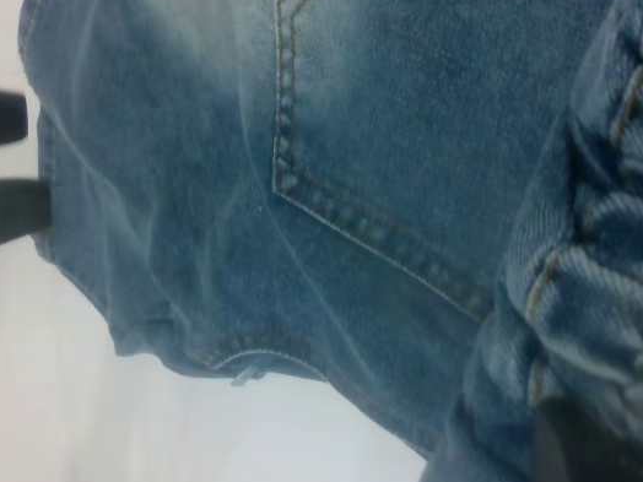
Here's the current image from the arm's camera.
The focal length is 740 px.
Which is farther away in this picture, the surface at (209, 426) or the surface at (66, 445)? The surface at (66, 445).
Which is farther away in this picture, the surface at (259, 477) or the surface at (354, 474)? The surface at (259, 477).
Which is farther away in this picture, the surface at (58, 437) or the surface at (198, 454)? The surface at (58, 437).
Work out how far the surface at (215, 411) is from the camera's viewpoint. Approx. 14.6 inches.
